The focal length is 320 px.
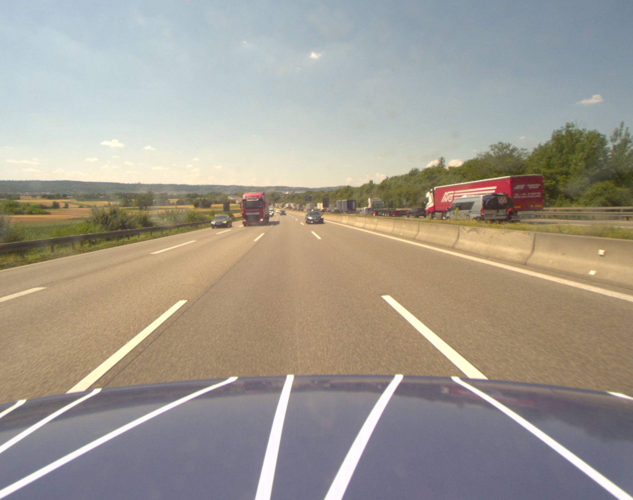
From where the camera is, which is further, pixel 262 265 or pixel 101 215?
pixel 101 215

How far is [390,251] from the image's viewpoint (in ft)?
41.0

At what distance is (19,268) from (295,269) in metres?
9.82

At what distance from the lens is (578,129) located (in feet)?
180

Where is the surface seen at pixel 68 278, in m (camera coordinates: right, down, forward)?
(-7.14, 0.81, 8.76)

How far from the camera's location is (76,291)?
7.12m

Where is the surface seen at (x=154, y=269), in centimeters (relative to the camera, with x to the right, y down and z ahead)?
(-513, 59, 978)

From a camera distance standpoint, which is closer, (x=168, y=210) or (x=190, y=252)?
(x=190, y=252)

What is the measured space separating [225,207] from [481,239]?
57.2 meters

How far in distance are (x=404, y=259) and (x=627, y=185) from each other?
57.7 meters

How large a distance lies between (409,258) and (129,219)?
25.0 metres

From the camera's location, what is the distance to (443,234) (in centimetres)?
1295

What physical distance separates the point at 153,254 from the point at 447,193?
32784mm

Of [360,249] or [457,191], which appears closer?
[360,249]

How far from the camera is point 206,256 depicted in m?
12.5

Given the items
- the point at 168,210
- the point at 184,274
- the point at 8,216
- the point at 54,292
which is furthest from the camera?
the point at 168,210

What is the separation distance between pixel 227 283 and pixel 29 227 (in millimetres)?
14205

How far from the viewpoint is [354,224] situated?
29.5 meters

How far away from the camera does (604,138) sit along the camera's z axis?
52.2 m

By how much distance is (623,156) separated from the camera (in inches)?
1942

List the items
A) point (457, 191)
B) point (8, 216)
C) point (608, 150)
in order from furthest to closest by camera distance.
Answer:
1. point (608, 150)
2. point (457, 191)
3. point (8, 216)

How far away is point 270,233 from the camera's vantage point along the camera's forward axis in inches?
919

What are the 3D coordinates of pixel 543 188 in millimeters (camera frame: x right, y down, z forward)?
(17733, -4959, 26633)
